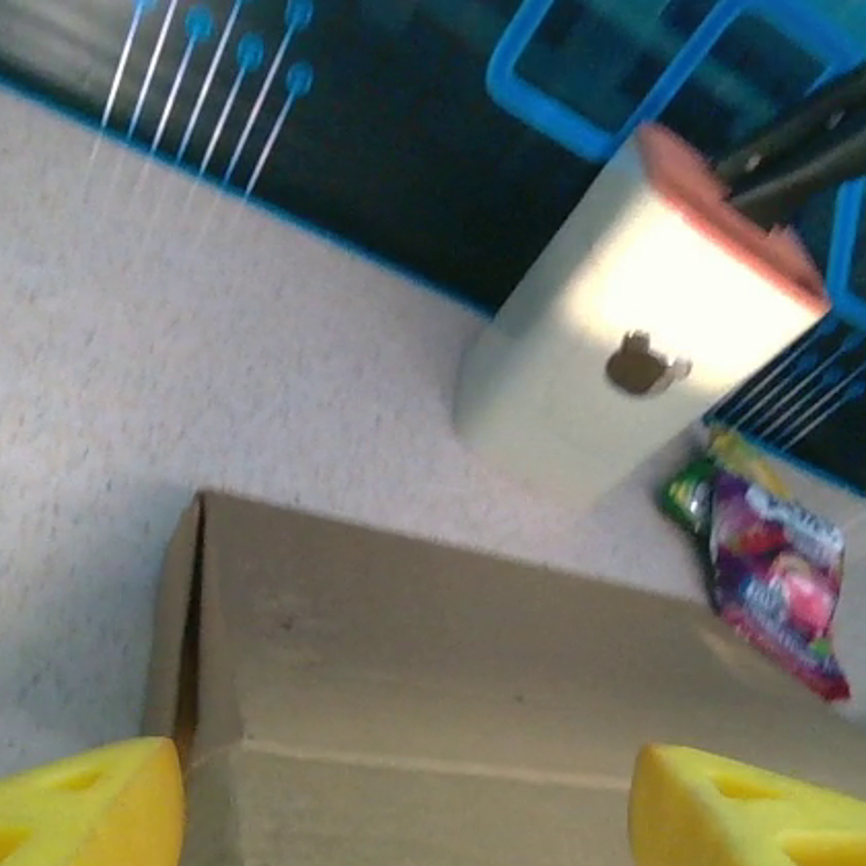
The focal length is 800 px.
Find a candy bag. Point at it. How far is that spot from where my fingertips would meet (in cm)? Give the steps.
Where the fingertips would meet: pixel (405, 786), depth ≈ 9.3 cm
Candy bag: pixel (776, 556), depth ≈ 56.2 cm
Forward = object depth − fingertip depth = 56.2 − 9.3 = 46.9 cm
Right of the fingertips ≈ 26.8 cm
Down from the fingertips ≈ 1.1 cm
Total distance = √(forward² + right² + down²) = √(46.9² + 26.8² + 1.1²) = 54.0 cm
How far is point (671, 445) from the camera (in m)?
0.69
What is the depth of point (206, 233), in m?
0.54
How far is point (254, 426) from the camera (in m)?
0.44
